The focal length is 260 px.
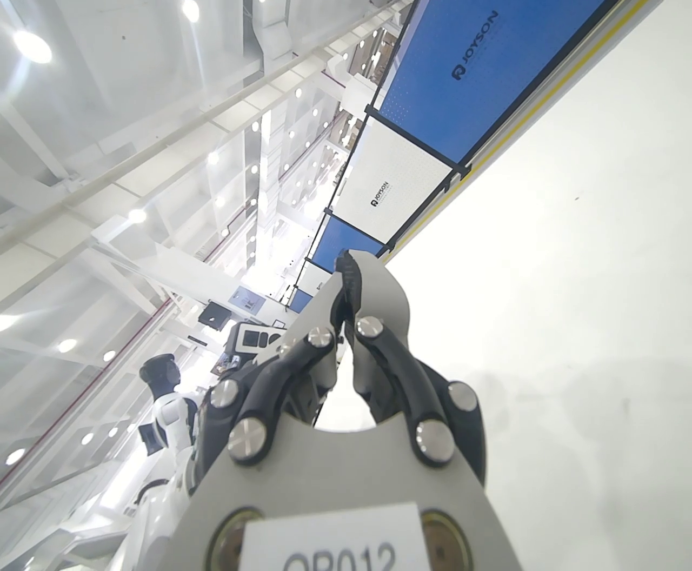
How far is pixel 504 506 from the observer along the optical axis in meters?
0.15

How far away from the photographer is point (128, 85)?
15.796 ft

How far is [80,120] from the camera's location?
176.56 inches

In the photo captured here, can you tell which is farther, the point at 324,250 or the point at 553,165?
the point at 324,250

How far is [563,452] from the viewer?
0.456 feet

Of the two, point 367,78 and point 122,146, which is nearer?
point 122,146

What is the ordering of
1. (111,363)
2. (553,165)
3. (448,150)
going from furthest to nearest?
(111,363) > (448,150) > (553,165)

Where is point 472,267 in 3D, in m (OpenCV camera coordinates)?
(0.160, -0.008, 0.318)

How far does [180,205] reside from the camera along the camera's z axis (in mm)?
6266

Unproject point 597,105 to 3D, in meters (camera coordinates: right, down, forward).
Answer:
(0.261, -0.177, 0.257)

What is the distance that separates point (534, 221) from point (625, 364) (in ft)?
0.55

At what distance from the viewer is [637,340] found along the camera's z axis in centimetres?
13.6

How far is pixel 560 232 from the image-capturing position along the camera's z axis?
22.1cm

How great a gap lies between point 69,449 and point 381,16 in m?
15.43

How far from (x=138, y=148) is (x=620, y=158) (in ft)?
25.38

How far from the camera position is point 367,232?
3274mm

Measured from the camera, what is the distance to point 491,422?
0.19 m

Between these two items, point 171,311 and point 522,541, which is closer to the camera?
point 522,541

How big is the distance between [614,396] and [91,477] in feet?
33.71

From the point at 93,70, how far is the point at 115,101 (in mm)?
526

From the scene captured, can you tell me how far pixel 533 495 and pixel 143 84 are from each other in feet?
25.42

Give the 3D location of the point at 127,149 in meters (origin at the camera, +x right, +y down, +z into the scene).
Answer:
(-4.883, -2.719, 5.285)

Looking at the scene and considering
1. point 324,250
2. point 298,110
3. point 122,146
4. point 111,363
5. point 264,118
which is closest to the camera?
point 324,250
